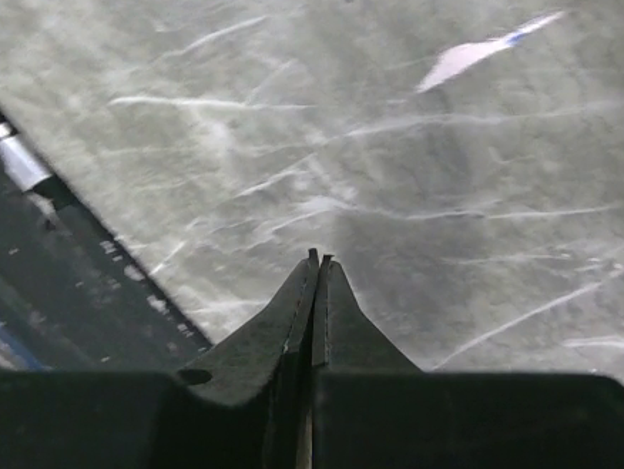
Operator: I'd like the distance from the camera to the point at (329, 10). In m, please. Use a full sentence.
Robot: In camera coordinates, the point at (329, 10) has a depth of 0.134 m.
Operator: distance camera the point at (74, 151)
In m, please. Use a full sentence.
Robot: The point at (74, 151) lies at roughly 0.165 m from the camera.
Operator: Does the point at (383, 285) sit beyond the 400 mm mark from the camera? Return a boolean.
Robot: false
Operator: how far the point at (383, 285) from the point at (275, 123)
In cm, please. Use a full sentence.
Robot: Measured in 3D, the distance from the point at (383, 285) to the point at (275, 123) is 6.1 cm.
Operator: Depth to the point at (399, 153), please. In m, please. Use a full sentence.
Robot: The point at (399, 153) appears at a camera distance of 0.151 m.
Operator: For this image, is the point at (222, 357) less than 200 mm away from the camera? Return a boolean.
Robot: true
